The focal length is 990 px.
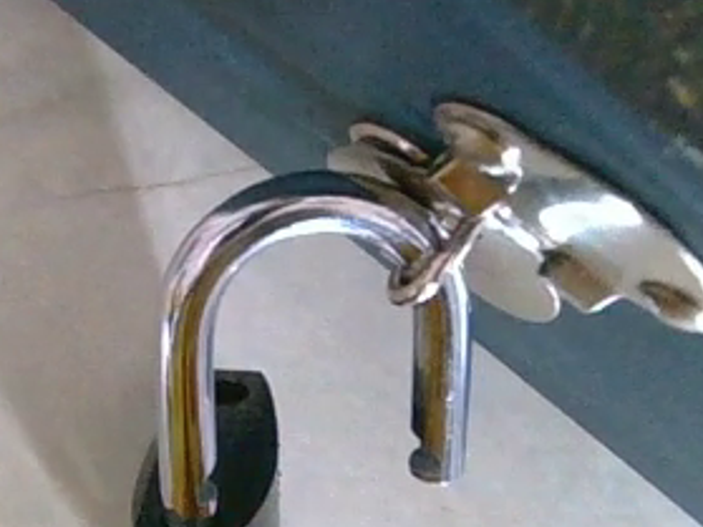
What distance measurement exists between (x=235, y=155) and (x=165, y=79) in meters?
0.014

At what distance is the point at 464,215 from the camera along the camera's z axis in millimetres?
69

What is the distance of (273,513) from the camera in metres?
0.089

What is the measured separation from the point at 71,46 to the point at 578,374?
69 mm

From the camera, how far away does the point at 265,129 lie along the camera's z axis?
10.5cm

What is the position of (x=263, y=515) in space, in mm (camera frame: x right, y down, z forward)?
(-8, 22, 85)

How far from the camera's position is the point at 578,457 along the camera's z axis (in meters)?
0.136

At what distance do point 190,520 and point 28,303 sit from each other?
4.4 centimetres

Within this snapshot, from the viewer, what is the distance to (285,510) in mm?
124

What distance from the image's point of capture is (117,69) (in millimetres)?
117

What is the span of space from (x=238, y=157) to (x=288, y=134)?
22 millimetres

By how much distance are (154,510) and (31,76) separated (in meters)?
0.057

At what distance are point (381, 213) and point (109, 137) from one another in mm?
55

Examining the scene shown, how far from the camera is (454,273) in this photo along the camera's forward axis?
2.96 inches

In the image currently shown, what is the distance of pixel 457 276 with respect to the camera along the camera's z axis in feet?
0.250

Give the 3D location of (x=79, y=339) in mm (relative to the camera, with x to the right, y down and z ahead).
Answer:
(-33, 9, 115)

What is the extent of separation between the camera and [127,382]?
0.385ft

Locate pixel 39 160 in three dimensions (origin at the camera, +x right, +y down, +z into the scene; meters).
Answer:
(-0.037, -0.012, 0.114)
